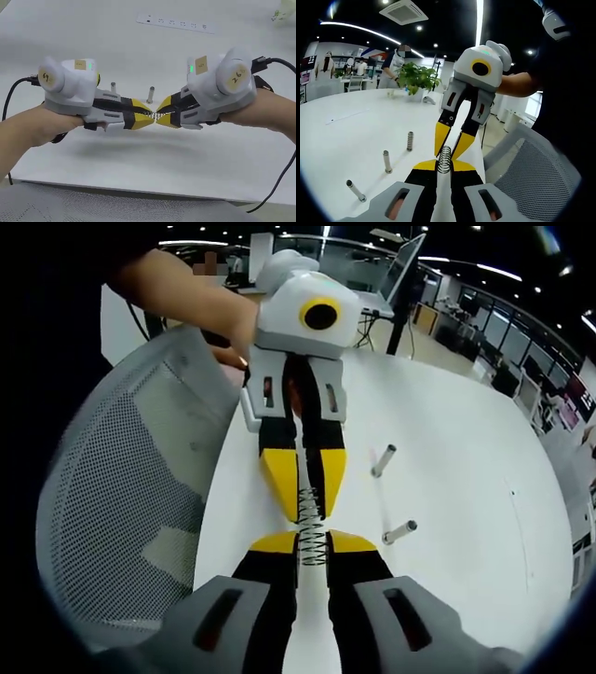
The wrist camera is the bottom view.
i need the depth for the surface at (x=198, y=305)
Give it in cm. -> 16.3 centimeters
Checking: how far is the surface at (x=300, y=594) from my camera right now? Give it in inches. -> 6.4 inches
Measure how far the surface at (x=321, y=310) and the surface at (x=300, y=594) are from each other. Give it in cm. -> 24.8 centimeters
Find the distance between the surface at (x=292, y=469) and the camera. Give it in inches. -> 4.8 inches
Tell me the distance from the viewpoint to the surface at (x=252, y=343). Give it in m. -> 0.138 meters
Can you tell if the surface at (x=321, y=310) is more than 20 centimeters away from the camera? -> no
